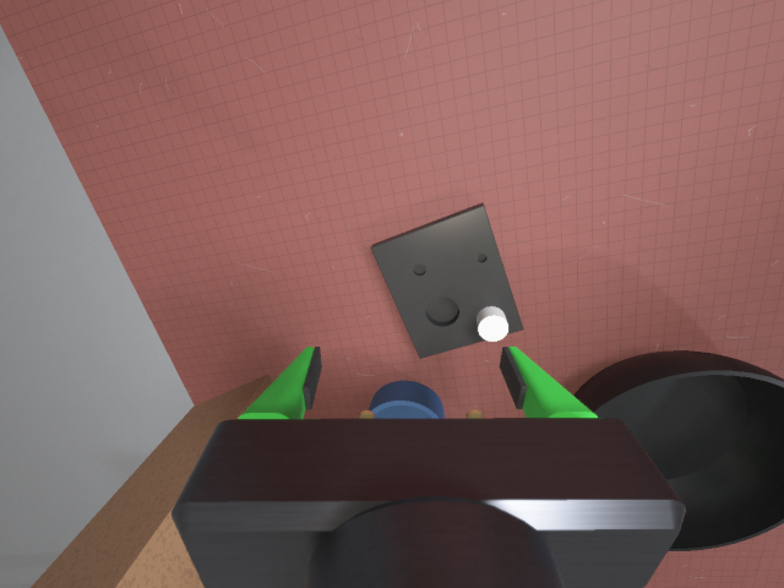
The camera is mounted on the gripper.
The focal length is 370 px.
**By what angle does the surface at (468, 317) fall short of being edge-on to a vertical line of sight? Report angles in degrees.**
90°

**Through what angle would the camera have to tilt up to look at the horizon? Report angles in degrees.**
65°

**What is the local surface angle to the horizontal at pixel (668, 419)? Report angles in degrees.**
0°

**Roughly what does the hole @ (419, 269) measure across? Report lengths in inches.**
0.3 in

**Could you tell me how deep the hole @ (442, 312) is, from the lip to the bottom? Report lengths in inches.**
0.3 in

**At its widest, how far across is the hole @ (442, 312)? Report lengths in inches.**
0.8 in

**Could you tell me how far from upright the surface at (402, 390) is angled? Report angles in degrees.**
3°

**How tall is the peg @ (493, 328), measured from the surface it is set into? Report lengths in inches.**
0.5 in

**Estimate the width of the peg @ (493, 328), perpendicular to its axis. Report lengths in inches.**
0.7 in

